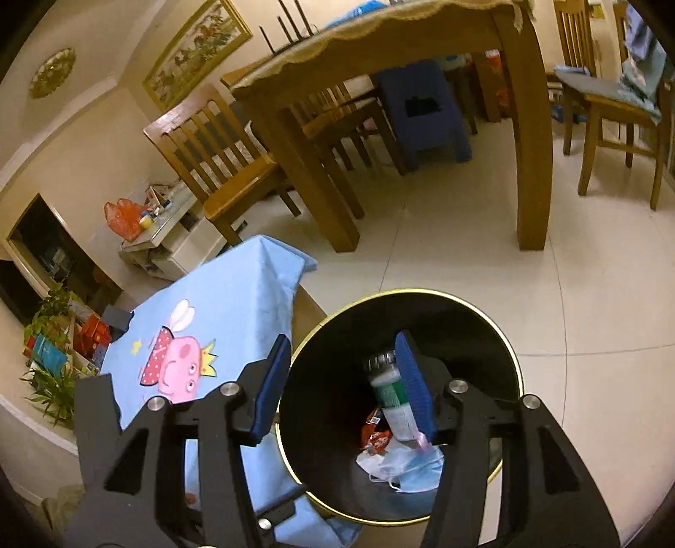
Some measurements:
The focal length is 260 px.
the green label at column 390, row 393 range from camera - 11.4 in
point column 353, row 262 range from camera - 40.1 in
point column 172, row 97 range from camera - 84.6 in
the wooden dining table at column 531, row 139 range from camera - 16.5 in
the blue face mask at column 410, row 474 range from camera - 9.9 in
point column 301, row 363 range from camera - 10.7 in
